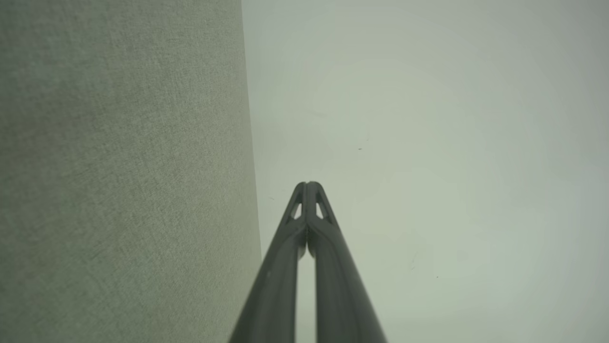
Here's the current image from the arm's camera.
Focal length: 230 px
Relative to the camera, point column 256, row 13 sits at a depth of 48.3 cm.
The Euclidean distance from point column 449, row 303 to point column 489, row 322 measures 16.2 cm.
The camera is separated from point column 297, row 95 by 55.4 cm.
